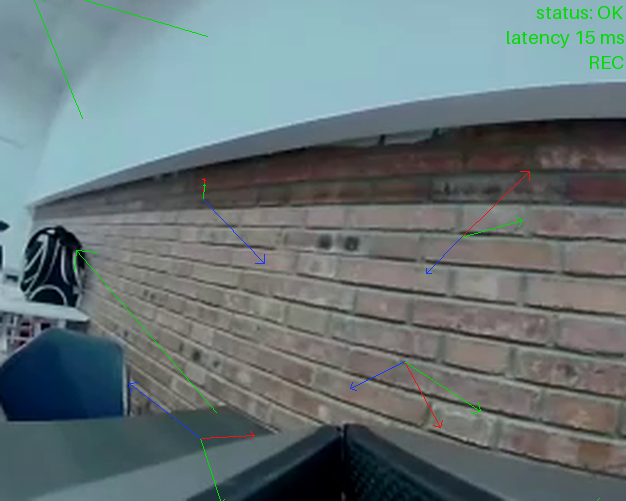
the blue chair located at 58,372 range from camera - 0.88 metres.
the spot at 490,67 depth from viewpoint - 0.48 metres.
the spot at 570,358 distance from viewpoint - 0.43 metres.
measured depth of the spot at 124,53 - 1.95 metres.
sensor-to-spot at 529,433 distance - 0.43 metres.
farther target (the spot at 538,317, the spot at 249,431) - The spot at 249,431.
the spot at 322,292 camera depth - 0.74 metres.
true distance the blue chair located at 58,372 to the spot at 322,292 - 0.85 metres.
